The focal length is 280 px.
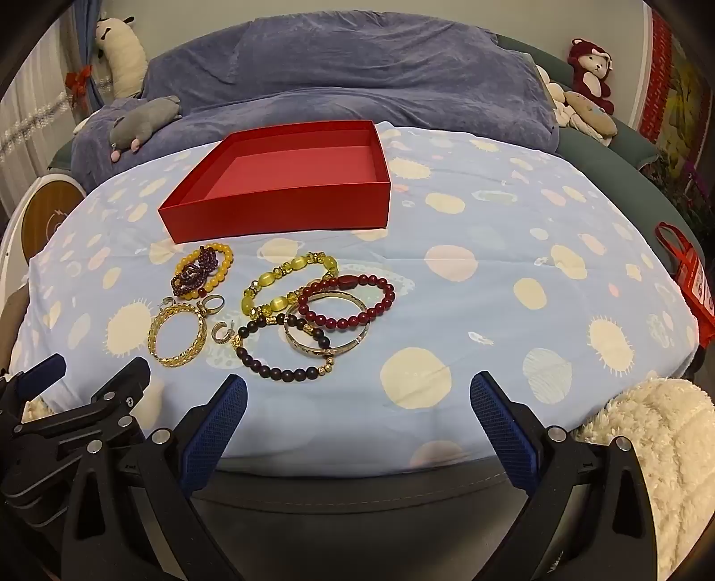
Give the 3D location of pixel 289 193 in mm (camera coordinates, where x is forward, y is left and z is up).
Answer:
(227, 62, 95)

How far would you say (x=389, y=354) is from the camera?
18.2 cm

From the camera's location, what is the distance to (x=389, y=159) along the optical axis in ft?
1.21

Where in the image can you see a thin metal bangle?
(328, 329)

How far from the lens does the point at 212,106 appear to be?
3.348 feet

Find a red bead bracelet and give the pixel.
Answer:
(346, 301)

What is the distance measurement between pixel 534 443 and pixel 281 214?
254mm

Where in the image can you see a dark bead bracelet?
(285, 353)

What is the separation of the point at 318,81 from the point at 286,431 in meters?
1.38

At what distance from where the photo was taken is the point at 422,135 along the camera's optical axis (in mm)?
457

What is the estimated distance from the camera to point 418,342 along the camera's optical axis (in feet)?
0.62

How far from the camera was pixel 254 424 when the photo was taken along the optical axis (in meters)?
0.15

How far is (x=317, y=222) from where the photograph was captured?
25.5 centimetres

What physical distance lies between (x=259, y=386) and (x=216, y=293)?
0.321ft

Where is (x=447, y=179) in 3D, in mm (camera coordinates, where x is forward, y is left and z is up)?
(338, -120, 165)

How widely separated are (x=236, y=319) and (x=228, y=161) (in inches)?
12.65

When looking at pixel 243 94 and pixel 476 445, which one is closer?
pixel 476 445

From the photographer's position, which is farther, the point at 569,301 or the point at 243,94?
the point at 243,94

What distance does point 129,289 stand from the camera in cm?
22.1

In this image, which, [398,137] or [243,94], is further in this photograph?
[243,94]
